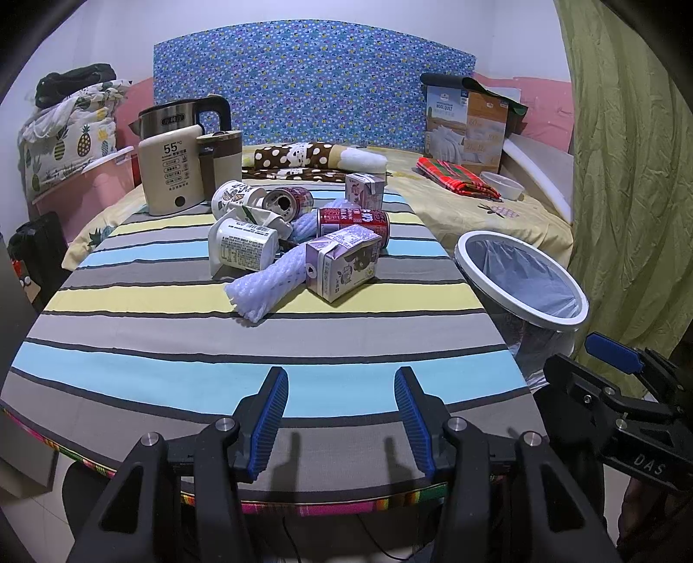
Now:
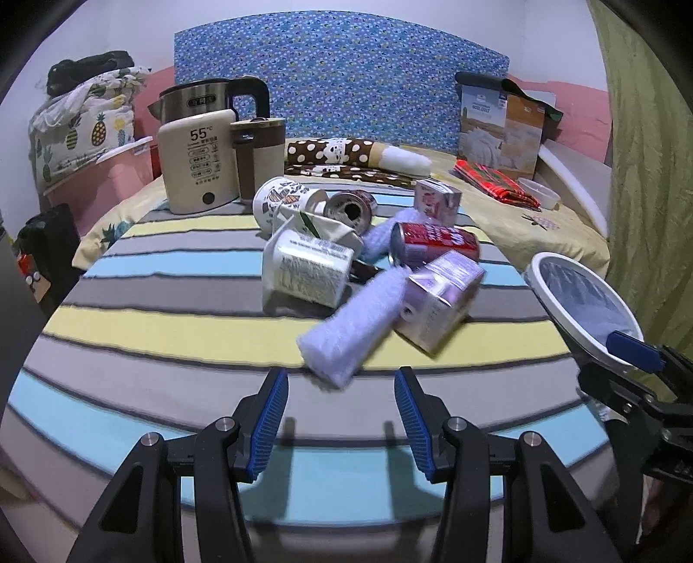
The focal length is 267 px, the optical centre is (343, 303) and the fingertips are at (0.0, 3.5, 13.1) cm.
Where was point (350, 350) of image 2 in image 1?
[262, 296]
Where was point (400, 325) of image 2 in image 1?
[309, 283]
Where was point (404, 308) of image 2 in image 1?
[308, 268]
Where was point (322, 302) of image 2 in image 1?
[252, 269]
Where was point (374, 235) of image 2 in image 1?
[302, 220]
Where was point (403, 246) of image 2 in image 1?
[321, 226]
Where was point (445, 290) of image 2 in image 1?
[333, 249]
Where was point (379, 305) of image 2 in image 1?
[286, 265]
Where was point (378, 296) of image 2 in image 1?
[288, 259]
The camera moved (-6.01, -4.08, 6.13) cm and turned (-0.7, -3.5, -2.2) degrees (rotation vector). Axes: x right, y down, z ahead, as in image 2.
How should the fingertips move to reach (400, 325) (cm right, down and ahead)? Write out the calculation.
Match in image 1: (309, 283)
Lens distortion: small
With the camera's turn undone = (309, 283) rotated by (0.7, 3.5, 2.2) degrees = (326, 279)
Shift in x = 326 - 400 = -74 px
Pixels from centre = 326 - 343 = -17 px
Depth = (focal length * move right - pixels from centre * move ahead) / shift = (267 * (-6.01) - (-17) * 6.13) / (-74) = (-1604.67 - (-104.21)) / (-74) = -1500.46 / (-74) = 20.3 cm
Right of the camera = (x - centre x) * depth / focal length = (400 - 343) * 20.3 / 267 = 4.3 cm
Down from the camera = (y - centre y) * depth / focal length = (325 - 303) * 20.3 / 267 = 1.7 cm
Offset = (right, down, depth) - fingertips = (4.3, 1.7, 20.3) - (0.0, 3.5, 13.1) = (4.3, -1.8, 7.2) cm
Between the fingers? no
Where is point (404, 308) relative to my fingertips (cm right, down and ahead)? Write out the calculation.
Match in image 1: (308, 268)
Lens distortion: small
With the camera's turn undone = (308, 268) rotated by (0.7, 3.5, 2.2) degrees = (326, 264)
Shift in x = 326 - 404 = -78 px
Pixels from centre = 326 - 343 = -17 px
Depth = (focal length * move right - pixels from centre * move ahead) / shift = (267 * (-6.01) - (-17) * 6.13) / (-78) = (-1604.67 - (-104.21)) / (-78) = -1500.46 / (-78) = 19.2 cm
Right of the camera = (x - centre x) * depth / focal length = (404 - 343) * 19.2 / 267 = 4.4 cm
Down from the camera = (y - centre y) * depth / focal length = (308 - 303) * 19.2 / 267 = 0.4 cm
Offset = (right, down, depth) - fingertips = (4.4, 0.4, 19.2) - (0.0, 3.5, 13.1) = (4.4, -3.1, 6.1) cm
Between the fingers? no
